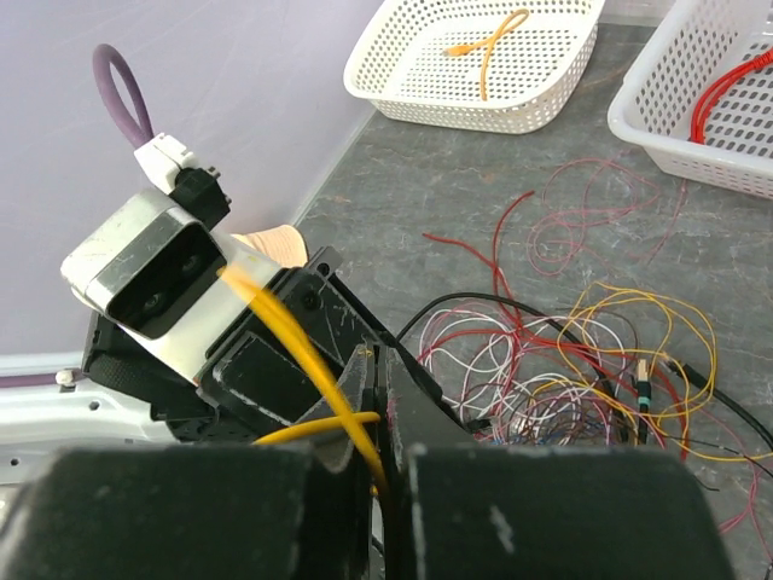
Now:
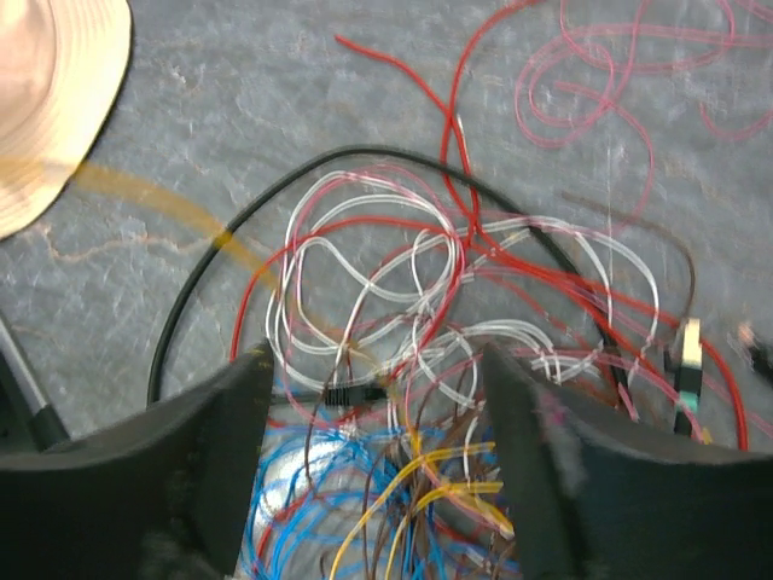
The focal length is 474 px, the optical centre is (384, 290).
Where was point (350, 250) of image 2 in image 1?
[456, 351]
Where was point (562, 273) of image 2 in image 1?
[570, 343]
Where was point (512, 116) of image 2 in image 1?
[528, 262]
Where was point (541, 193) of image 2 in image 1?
[552, 302]
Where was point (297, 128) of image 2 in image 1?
[412, 289]
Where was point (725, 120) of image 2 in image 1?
[641, 244]
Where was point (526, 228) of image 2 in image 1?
[547, 323]
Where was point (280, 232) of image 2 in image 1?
[416, 348]
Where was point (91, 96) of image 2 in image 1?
hidden
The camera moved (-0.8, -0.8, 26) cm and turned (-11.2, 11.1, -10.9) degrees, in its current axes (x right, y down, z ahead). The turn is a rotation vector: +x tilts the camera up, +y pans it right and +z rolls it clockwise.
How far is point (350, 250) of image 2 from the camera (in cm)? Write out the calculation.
In image 1: (456, 351)
Lens distortion: small
Without the rotation = (456, 351) rotated by (11.2, -11.1, 10.9) degrees = (360, 262)
Disparity in y = 262 - 250 = 12 px
Pixels from centre = 262 - 290 = -28 px
Depth = (focal length · move down - pixels from centre · move ahead) / disparity = (474 · (-0.8) - (-28) · 26) / 12 = (-379.2 - (-728)) / 12 = 348.8 / 12 = 29.1 cm
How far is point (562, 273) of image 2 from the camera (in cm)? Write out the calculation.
In image 1: (570, 343)
Lens distortion: small
Without the rotation = (570, 343) rotated by (11.2, -11.1, 10.9) degrees = (466, 274)
Disparity in x = 466 - 562 = -96 px
Pixels from centre = 466 - 384 = 82 px
Depth = (focal length · move right - pixels from centre · move ahead) / disparity = (474 · (-0.8) - 82 · 26) / (-96) = (-379.2 - 2132) / (-96) = -2511.2 / (-96) = 26.2 cm
